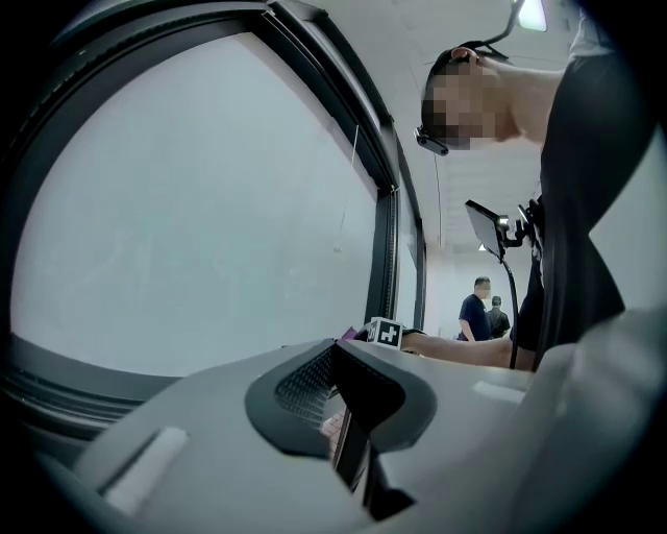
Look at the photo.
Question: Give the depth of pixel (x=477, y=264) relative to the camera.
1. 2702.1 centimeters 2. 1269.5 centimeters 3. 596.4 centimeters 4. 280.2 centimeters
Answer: 4

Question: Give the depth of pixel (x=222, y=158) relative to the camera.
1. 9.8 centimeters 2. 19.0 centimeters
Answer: 2

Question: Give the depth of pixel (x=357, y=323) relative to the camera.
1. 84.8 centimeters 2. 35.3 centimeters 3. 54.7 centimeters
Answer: 3

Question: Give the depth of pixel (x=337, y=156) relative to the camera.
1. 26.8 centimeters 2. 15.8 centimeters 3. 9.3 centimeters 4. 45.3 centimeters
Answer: 4

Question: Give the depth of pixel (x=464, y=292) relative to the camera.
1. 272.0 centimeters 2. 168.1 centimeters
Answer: 1

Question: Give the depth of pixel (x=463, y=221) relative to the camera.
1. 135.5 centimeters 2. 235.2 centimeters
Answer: 2

